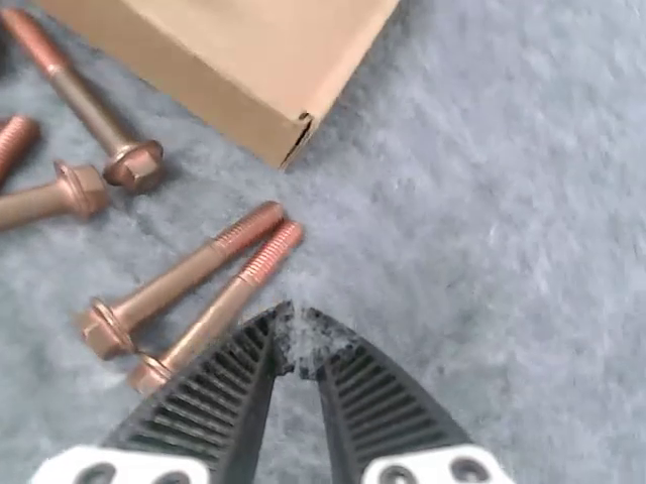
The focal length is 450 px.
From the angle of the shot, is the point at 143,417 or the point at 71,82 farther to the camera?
the point at 71,82

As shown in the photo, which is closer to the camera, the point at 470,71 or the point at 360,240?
the point at 360,240

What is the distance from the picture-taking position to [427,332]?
17.4cm

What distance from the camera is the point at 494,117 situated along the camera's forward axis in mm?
211

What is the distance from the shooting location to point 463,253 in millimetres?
188

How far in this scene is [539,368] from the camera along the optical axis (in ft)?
0.606

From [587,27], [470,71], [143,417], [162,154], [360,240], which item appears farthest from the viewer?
[587,27]

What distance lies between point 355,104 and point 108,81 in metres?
0.092

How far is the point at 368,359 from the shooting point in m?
0.107

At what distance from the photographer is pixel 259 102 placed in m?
0.132

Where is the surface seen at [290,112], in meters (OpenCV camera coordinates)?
(-0.013, -0.038, 0.133)

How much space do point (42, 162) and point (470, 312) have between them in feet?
0.529

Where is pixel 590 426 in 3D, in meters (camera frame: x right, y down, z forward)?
(0.105, 0.075, 0.186)

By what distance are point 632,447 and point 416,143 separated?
15.7cm

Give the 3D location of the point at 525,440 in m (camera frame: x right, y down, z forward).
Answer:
(0.074, 0.076, 0.175)

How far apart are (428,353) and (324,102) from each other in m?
0.099

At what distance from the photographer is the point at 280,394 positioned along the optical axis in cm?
15.0

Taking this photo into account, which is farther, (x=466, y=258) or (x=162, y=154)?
(x=466, y=258)

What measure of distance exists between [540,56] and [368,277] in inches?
6.05

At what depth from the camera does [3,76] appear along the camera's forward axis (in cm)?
14.9

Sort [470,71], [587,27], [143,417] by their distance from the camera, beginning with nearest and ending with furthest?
1. [143,417]
2. [470,71]
3. [587,27]

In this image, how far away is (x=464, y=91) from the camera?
8.27 inches

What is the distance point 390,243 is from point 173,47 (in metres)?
0.101
